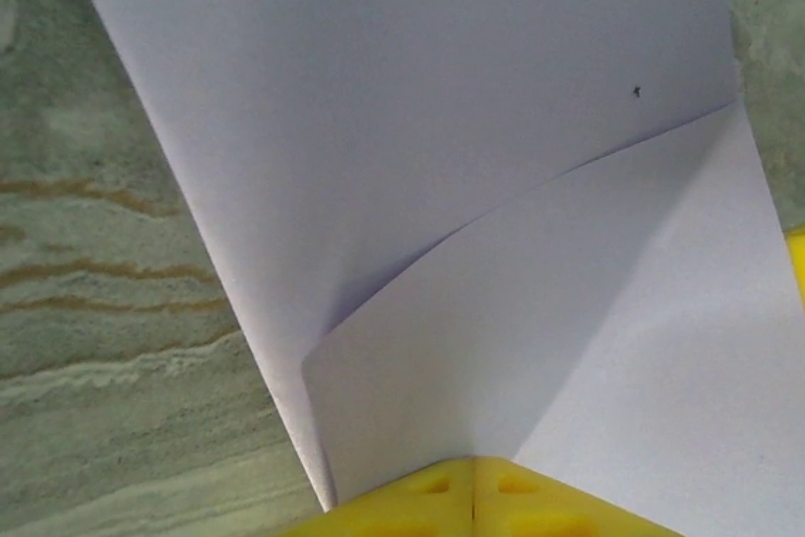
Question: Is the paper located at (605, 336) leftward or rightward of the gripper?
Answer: Right.

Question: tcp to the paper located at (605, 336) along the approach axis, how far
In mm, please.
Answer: Approximately 20 mm.

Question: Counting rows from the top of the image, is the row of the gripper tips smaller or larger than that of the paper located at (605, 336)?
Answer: Larger.

